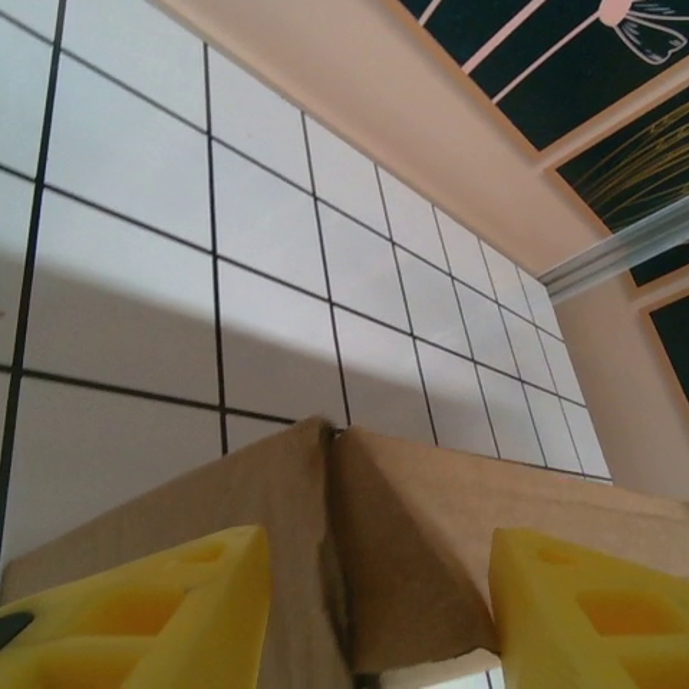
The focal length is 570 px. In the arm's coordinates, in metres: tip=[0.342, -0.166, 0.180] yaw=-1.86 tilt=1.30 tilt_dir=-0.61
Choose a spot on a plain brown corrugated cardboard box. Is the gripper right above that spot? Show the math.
Plain brown corrugated cardboard box: pixel (381, 523)
Spot straight below the gripper: (326, 571)
Error right in the picture ~ 0.005 m
Error up in the picture ~ 0.008 m
Picture right, in the arm's axes = (cos(yaw), sin(yaw)) = (cos(-1.86), sin(-1.86)) = (-0.285, -0.958)
Picture up, in the arm's axes = (-sin(yaw), cos(yaw)) = (0.958, -0.285)
Move = error right * picture right + error up * picture up = 0.005 * (-0.285, -0.958) + 0.008 * (0.958, -0.285) = (0.006, -0.007) m
New position = tip + move = (0.342, -0.166) + (0.006, -0.007) = (0.348, -0.173) m
Length of the move = sqrt(0.006**2 + (-0.007)**2) = 0.009 m
Lined up (within 0.02 m)? 0.009 < 0.02, so yes
